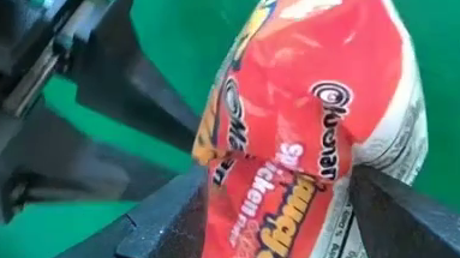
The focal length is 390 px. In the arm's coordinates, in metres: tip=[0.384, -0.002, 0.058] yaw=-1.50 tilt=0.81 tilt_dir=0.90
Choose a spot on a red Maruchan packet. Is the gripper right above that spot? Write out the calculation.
Red Maruchan packet: pixel (316, 108)
Where the gripper would land: (291, 189)
Offset right in the image ≈ 0.014 m
Offset up in the image ≈ 0.020 m
Image right, in the arm's axes = (cos(yaw), sin(yaw)) = (cos(-1.50), sin(-1.50)) = (0.071, -0.997)
Image up, in the arm's axes = (-sin(yaw), cos(yaw)) = (0.997, 0.071)
Move = offset right × image right + offset up × image up = 0.014 × (0.071, -0.997) + 0.020 × (0.997, 0.071) = (0.021, -0.013) m
New position = tip + move = (0.384, -0.002) + (0.021, -0.013) = (0.405, -0.015) m
Length of the move = √(0.021² + (-0.013)²) = 0.025 m
Lined up (within 0.02 m)? 0.025 ≥ 0.02, so no
